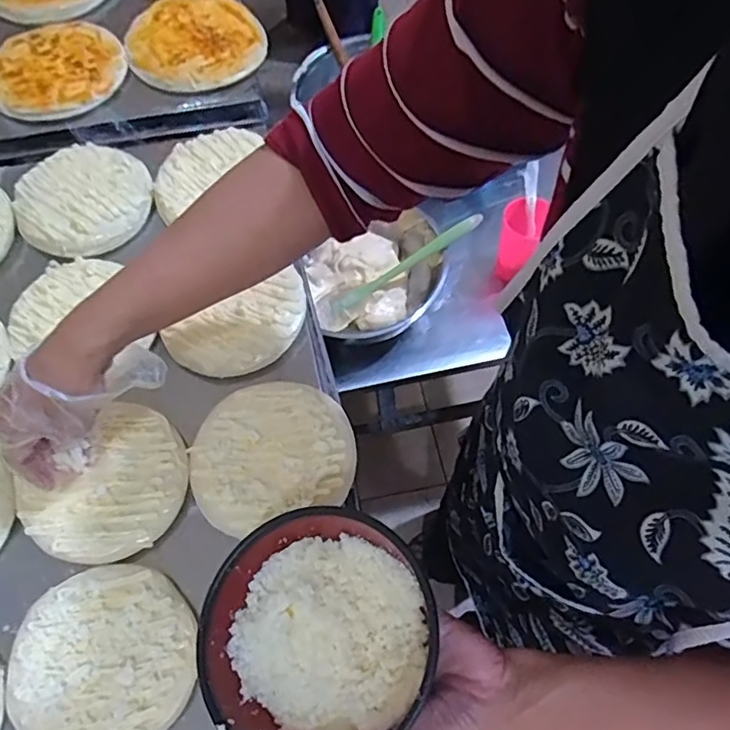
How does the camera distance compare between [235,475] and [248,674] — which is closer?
[248,674]

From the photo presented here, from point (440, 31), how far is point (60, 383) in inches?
12.33

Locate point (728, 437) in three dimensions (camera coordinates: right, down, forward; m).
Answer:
(0.130, 0.027, 0.201)

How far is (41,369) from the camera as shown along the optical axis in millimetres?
388

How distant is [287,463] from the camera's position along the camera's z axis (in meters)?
0.49

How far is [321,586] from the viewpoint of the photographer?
34.1 centimetres

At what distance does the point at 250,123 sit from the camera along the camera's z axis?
89.6cm

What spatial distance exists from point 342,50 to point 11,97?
52.1cm

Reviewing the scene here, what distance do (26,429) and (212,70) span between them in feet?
2.14

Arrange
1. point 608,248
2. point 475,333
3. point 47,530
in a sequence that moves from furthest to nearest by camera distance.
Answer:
point 475,333, point 47,530, point 608,248

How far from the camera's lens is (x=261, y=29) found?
93.6 cm

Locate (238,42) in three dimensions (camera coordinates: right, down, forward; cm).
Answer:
(-18.5, -45.9, 89.9)

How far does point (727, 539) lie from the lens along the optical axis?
0.21 meters

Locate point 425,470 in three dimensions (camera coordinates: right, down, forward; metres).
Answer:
(0.142, 0.252, 1.281)

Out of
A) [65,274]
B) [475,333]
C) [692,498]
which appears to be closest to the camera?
[692,498]

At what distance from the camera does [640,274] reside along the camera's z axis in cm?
22.5

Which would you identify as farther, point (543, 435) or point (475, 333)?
point (475, 333)

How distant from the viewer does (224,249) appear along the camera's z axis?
390mm

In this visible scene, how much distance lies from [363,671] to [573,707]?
12.2 centimetres

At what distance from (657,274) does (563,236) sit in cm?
7.5

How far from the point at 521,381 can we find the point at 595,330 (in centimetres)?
6.3

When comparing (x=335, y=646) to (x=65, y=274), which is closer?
(x=335, y=646)

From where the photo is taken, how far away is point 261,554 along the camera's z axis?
1.134 feet
